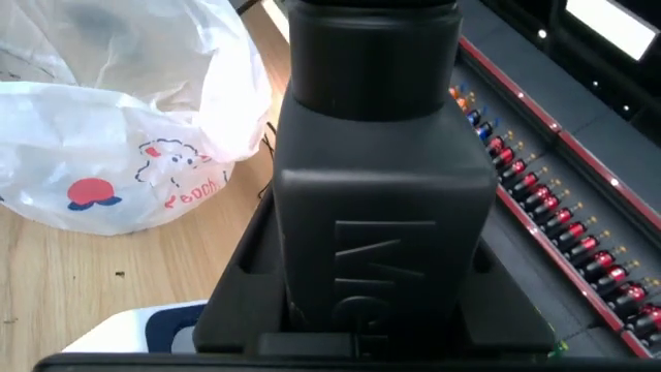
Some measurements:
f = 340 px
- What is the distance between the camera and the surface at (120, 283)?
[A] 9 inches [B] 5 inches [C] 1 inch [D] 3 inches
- A
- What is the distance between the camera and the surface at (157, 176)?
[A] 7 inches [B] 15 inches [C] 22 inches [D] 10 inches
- D
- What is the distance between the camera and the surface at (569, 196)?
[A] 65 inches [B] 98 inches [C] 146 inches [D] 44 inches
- A
